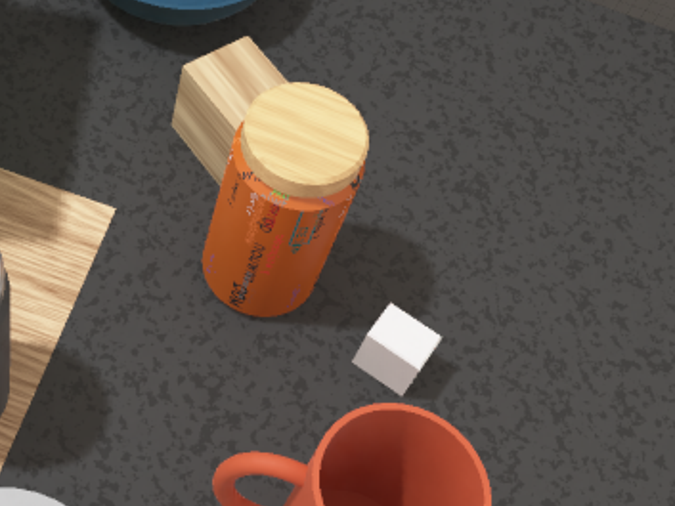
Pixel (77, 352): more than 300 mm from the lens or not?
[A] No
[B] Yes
B
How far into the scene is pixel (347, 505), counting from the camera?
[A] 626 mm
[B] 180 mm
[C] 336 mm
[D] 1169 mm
A
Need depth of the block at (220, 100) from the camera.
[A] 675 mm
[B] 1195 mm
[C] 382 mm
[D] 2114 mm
A
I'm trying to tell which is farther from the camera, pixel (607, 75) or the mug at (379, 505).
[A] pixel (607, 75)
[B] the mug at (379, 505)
A
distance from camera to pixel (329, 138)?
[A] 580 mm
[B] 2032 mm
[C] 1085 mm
A
